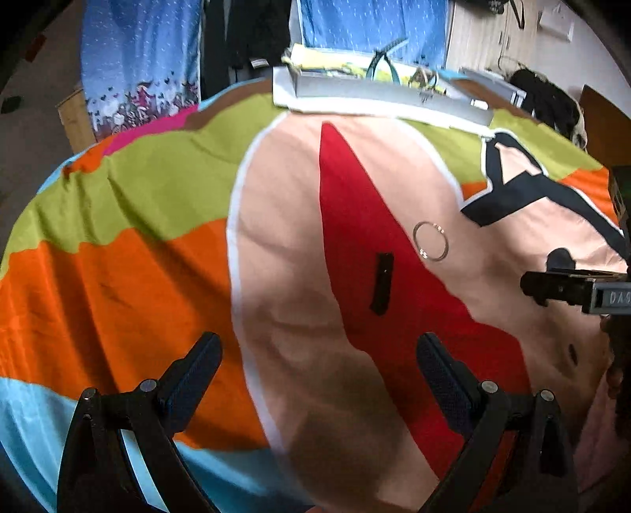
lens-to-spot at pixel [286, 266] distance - 19.7 centimeters
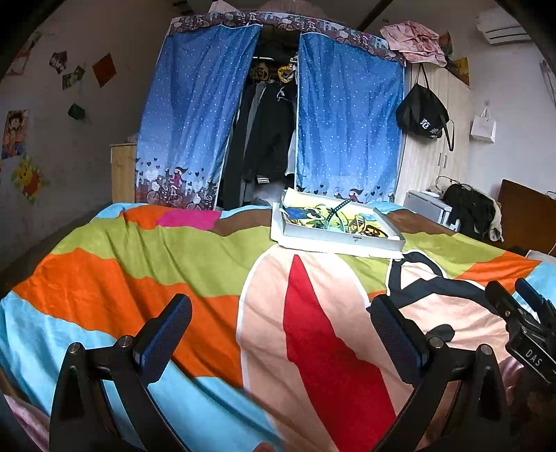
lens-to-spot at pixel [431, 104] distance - 85.9 centimeters
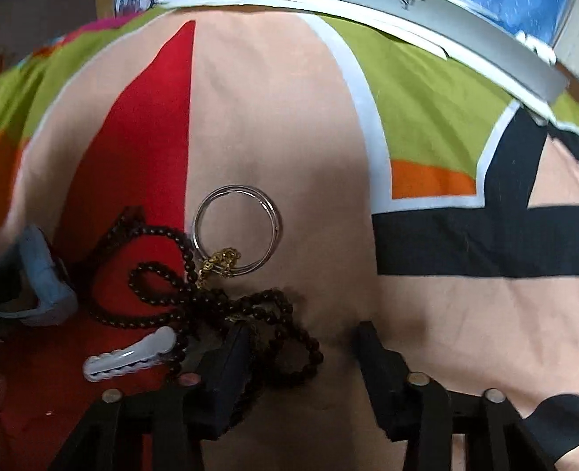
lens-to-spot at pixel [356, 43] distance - 13.6 centimeters
